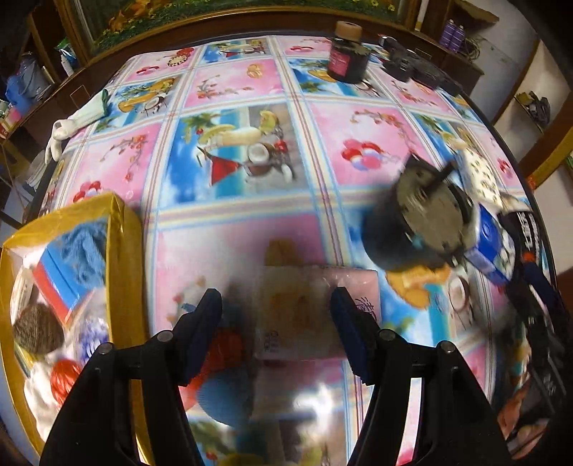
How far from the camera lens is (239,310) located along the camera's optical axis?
139 millimetres

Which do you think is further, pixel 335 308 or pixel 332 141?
pixel 332 141

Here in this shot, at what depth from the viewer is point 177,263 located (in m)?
0.151

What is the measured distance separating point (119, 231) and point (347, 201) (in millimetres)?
172

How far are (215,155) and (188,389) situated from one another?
193mm

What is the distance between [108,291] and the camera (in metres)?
0.100

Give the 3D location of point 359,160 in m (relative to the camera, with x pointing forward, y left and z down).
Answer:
(0.186, -0.077, -0.069)

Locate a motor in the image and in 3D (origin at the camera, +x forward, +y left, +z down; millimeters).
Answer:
(423, 222), at (102, -81, -7)

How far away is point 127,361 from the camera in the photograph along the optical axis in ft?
0.200

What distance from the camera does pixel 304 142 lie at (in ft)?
0.635

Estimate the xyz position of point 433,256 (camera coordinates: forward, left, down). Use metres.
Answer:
(0.099, -0.087, 0.012)

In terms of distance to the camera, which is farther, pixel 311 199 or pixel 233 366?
pixel 311 199

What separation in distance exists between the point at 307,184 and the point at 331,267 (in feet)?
0.243

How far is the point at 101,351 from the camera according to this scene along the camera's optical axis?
58 mm

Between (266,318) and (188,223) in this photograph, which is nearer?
(266,318)

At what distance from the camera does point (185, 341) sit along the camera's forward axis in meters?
0.072

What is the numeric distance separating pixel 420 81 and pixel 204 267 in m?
0.457

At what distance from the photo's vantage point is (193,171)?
18.3 centimetres

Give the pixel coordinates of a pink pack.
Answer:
[315,308]

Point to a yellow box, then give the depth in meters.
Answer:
(129,258), 0.131 meters

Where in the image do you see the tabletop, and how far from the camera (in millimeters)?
(251, 143), 194 millimeters
